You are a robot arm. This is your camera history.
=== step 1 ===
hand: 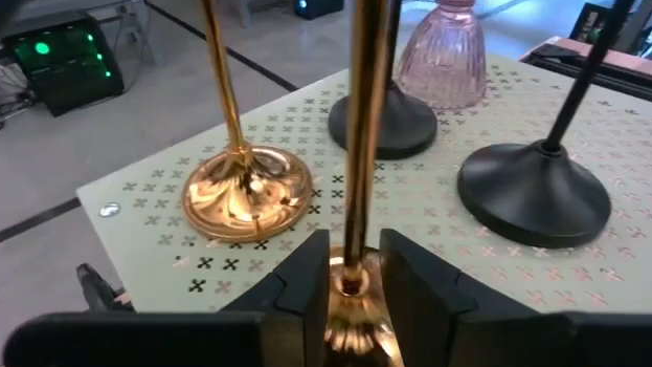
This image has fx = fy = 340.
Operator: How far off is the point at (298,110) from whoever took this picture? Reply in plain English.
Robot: 25 cm.
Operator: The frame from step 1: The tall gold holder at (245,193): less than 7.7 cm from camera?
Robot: Nope.
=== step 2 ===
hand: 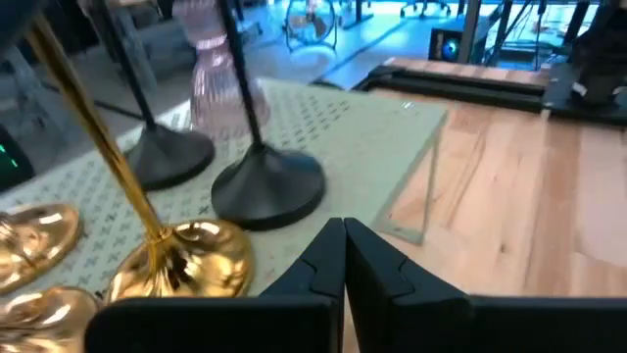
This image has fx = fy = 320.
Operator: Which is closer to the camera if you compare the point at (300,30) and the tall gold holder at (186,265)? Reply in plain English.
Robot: Looks like the tall gold holder at (186,265).
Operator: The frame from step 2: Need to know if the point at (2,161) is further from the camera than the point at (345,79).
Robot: Nope.
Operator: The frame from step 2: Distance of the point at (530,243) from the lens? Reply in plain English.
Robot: Maybe 33 cm.
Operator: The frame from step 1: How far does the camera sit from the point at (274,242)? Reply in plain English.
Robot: Roughly 16 cm.
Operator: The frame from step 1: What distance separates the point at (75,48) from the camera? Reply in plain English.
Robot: 204 cm, roughly.
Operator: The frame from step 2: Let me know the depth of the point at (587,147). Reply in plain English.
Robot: Roughly 45 cm.
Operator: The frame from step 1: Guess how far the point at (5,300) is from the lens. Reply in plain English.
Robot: The camera is 115 cm from the point at (5,300).
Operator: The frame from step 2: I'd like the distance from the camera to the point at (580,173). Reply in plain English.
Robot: Looks like 41 cm.
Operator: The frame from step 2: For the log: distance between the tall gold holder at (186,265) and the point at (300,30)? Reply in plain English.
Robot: About 455 cm.
